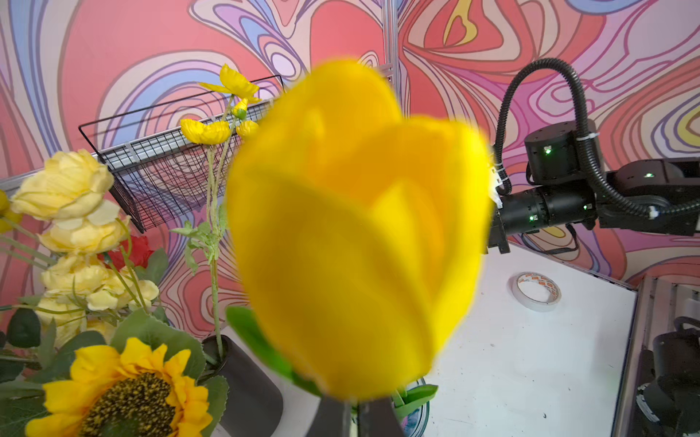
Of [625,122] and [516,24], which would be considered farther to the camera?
[516,24]

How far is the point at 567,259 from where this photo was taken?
0.697 metres

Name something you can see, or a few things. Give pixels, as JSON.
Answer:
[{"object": "artificial yellow tulip", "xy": [356, 227]}]

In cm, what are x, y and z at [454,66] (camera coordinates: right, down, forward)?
(28.5, -38.5, 67.5)

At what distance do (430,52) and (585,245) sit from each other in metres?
0.650

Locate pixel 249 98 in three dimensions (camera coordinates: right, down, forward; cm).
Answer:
(-13.6, -14.4, 32.4)

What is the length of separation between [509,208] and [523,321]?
33.1 centimetres

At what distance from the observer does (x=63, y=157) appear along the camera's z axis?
7.16 inches

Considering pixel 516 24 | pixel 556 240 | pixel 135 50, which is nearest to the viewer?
pixel 135 50

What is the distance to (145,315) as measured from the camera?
0.576 feet

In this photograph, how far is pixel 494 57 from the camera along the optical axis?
1.966 feet

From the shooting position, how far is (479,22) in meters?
0.588

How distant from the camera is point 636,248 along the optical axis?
1.880ft

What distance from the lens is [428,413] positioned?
265 mm

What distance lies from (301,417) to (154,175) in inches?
20.98

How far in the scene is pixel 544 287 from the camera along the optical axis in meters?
0.583

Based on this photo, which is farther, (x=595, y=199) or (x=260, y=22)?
(x=260, y=22)

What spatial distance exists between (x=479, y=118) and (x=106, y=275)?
2.683ft
